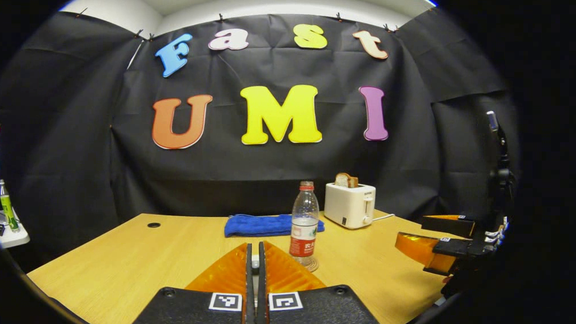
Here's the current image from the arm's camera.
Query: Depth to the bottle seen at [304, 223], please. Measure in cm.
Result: I'd say 33.9 centimetres.
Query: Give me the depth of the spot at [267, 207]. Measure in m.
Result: Its depth is about 0.731 metres.
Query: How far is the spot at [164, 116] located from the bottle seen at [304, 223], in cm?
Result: That's roughly 80.3 centimetres.
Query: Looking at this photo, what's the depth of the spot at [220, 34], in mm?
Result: It's about 772 millimetres away.
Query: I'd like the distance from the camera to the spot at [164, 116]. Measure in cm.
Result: The spot at [164, 116] sits about 69.2 centimetres away.
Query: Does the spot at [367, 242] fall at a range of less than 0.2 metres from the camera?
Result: no
